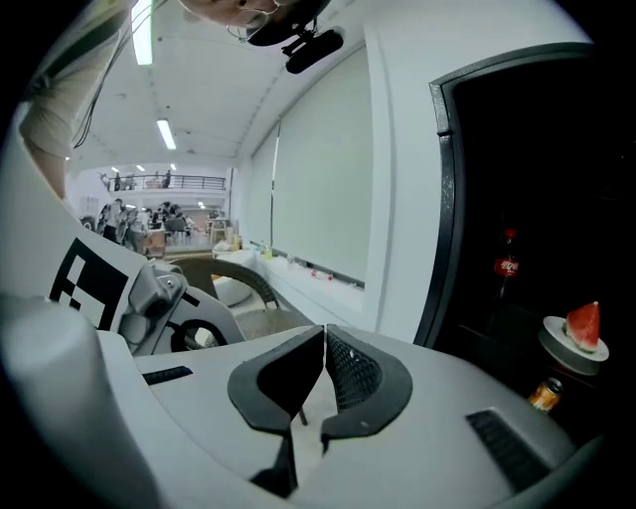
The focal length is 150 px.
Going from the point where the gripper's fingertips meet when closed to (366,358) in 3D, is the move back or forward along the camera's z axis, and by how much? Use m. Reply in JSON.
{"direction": "back", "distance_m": 0.036}

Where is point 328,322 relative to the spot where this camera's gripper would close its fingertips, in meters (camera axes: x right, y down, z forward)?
(0.032, 0.390, 0.817)

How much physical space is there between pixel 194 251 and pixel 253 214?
194.6 centimetres

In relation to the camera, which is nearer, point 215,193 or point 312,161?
point 312,161

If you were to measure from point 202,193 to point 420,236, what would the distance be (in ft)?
21.12

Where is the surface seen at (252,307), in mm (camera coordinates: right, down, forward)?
(-686, 512, 1314)

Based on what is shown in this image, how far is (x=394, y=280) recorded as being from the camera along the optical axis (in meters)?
0.58

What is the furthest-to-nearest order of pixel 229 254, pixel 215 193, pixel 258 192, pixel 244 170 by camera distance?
pixel 215 193 → pixel 244 170 → pixel 258 192 → pixel 229 254

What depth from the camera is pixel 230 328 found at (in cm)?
12.1

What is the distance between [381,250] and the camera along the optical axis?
0.60 metres

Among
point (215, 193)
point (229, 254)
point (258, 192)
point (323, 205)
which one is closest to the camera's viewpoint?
point (323, 205)

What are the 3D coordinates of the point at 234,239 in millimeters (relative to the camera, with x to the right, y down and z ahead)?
(-1366, -229, 2061)

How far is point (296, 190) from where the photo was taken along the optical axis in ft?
4.77

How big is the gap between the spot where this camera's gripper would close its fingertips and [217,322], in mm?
93

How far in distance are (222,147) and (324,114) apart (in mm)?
3306

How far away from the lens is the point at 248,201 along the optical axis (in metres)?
2.95

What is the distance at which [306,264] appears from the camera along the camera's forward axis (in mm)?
1409

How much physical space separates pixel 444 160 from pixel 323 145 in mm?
1233

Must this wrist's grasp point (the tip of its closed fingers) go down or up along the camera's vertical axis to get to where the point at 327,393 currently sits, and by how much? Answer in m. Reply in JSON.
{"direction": "down", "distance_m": 0.622}

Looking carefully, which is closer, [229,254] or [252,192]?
[229,254]

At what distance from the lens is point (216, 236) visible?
3677 mm

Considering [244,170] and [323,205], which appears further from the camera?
[244,170]

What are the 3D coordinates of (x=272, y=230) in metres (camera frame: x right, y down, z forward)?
(-0.712, -0.332, 1.990)

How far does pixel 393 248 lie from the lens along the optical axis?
22.82 inches

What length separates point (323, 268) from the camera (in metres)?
1.25

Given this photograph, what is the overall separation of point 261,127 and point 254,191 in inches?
46.32

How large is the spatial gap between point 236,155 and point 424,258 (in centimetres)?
475.2
